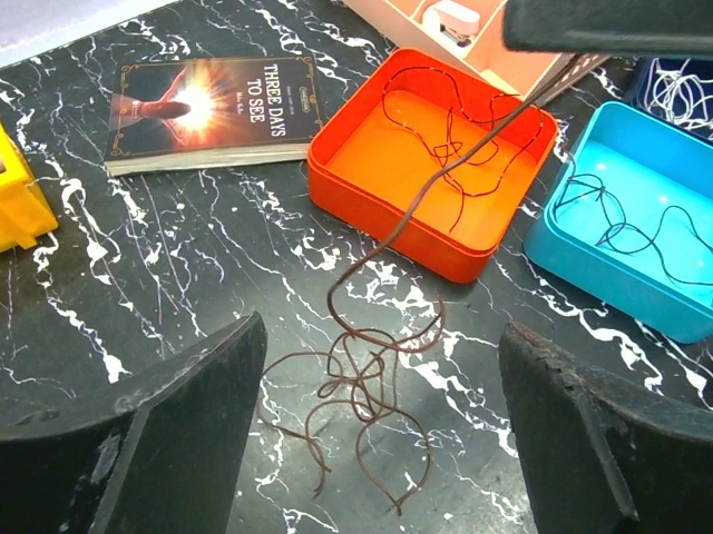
Estimate the distance from the camera to the surface at (293, 313). Reply in plain English. Answer: Somewhere near 41.1 centimetres.
What's the z-distance of the surface at (50, 431) from the camera? Reply in plain English. Answer: Looks like 6.4 centimetres.
Which is more close to camera, the surface at (709, 217) or the surface at (254, 446)? Reply in plain English. Answer: The closer one is the surface at (254, 446).
From the camera, how far is the surface at (118, 131)? Reply in plain English. Answer: It's 47.2 centimetres away.
How far away does the surface at (597, 229) sit from the point where this was shot? Reply in plain English. Answer: 46.5 centimetres from the camera.
Less than 4 centimetres from the camera: is that where the surface at (624, 438) is? Answer: No
